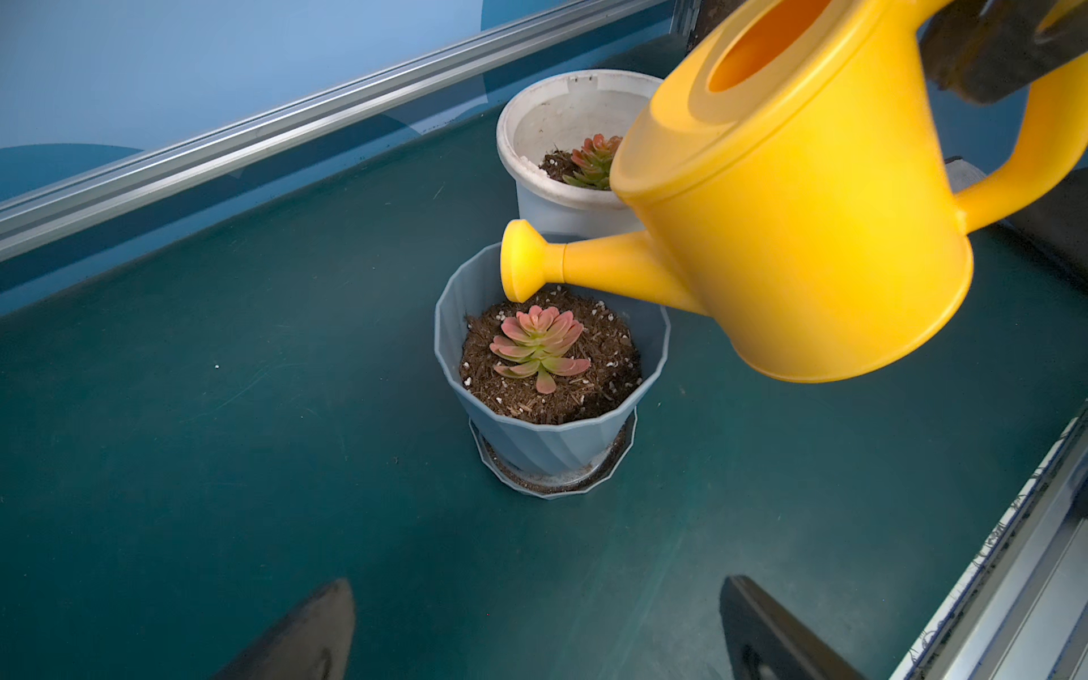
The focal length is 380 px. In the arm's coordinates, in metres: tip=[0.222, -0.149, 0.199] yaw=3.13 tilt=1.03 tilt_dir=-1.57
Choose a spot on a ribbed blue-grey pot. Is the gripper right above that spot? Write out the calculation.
Ribbed blue-grey pot: pixel (553, 441)
Going straight down, the gripper lands at: (542, 604)
Offset right in the image ≈ 0.006 m
Offset up in the image ≈ 0.066 m
Image right, in the arm's axes = (cos(yaw), sin(yaw)) = (cos(3.13), sin(3.13)) = (-1.000, 0.012)
Image up, in the arm's axes = (-sin(yaw), cos(yaw)) = (-0.012, -1.000)
Move = offset right * image right + offset up * image up = 0.006 * (-1.000, 0.012) + 0.066 * (-0.012, -1.000) = (-0.007, -0.066) m
Target = tip + move = (0.222, -0.149) + (-0.007, -0.066) = (0.215, -0.215) m
Length of the move = sqrt((-0.007)^2 + (-0.066)^2) = 0.066 m
Lined up (within 0.02 m)? 0.066 >= 0.02, so no
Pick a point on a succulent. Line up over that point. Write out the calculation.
Succulent: pixel (539, 346)
Going straight down, the gripper lands at: (542, 604)
Offset right in the image ≈ 0.000 m
Offset up in the image ≈ 0.127 m
Image right, in the arm's axes = (cos(yaw), sin(yaw)) = (cos(3.13), sin(3.13)) = (-1.000, 0.012)
Image up, in the arm's axes = (-sin(yaw), cos(yaw)) = (-0.012, -1.000)
Move = offset right * image right + offset up * image up = 0.000 * (-1.000, 0.012) + 0.127 * (-0.012, -1.000) = (-0.002, -0.127) m
Target = tip + move = (0.222, -0.149) + (-0.002, -0.127) = (0.220, -0.276) m
Length of the move = sqrt((-0.002)^2 + (-0.127)^2) = 0.127 m
Lined up already (within 0.02 m)? 0.127 >= 0.02, so no
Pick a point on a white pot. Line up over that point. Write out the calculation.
White pot: pixel (564, 113)
Going straight down, the gripper lands at: (542, 604)
Offset right in the image ≈ 0.022 m
Offset up in the image ≈ 0.343 m
Image right, in the arm's axes = (cos(yaw), sin(yaw)) = (cos(3.13), sin(3.13)) = (-1.000, 0.012)
Image up, in the arm's axes = (-sin(yaw), cos(yaw)) = (-0.012, -1.000)
Move = offset right * image right + offset up * image up = 0.022 * (-1.000, 0.012) + 0.343 * (-0.012, -1.000) = (-0.026, -0.343) m
Target = tip + move = (0.222, -0.149) + (-0.026, -0.343) = (0.196, -0.492) m
Length of the move = sqrt((-0.026)^2 + (-0.343)^2) = 0.344 m
Lined up already (within 0.02 m)? 0.344 >= 0.02, so no
